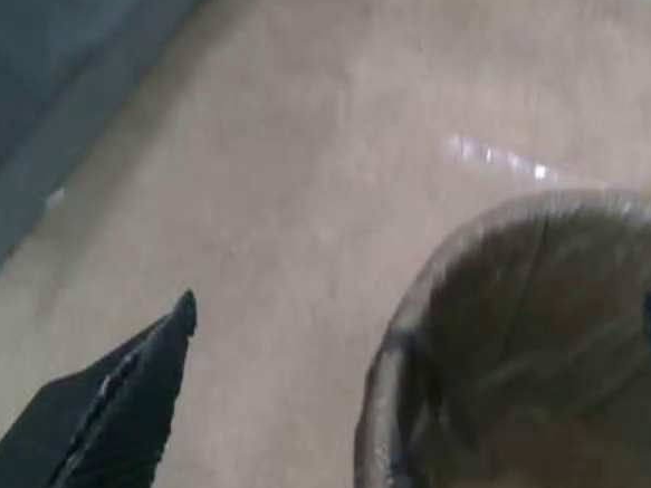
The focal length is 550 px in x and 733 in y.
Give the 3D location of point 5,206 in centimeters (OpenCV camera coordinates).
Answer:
(-30.9, -2.6, 56.1)

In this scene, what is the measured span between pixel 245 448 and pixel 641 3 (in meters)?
0.879

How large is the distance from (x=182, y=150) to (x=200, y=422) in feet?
0.948

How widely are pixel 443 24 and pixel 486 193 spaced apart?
0.944 ft

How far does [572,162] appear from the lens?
27.97 inches

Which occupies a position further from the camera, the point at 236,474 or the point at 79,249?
the point at 79,249

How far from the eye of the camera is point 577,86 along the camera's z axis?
0.798 meters

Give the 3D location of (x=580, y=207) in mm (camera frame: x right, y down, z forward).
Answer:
(136, -15, 286)

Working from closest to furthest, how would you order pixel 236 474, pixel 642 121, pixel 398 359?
pixel 398 359, pixel 236 474, pixel 642 121

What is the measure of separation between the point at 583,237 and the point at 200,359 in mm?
374

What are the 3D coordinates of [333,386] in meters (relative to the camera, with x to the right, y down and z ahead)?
(0.008, 0.104, 0.529)

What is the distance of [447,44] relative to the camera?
2.766 ft

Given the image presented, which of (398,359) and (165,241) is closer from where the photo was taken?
(398,359)

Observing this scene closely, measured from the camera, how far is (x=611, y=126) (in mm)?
752

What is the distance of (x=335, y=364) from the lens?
1.784ft

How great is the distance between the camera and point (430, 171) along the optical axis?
695 millimetres

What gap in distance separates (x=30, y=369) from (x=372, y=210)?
373 millimetres

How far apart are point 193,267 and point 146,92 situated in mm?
245

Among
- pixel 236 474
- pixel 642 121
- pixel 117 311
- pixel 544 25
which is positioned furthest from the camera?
pixel 544 25

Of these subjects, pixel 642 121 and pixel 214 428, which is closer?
pixel 214 428

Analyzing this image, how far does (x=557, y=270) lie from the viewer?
0.304 m

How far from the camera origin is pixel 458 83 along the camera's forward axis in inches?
31.25

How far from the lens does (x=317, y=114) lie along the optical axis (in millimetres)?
746
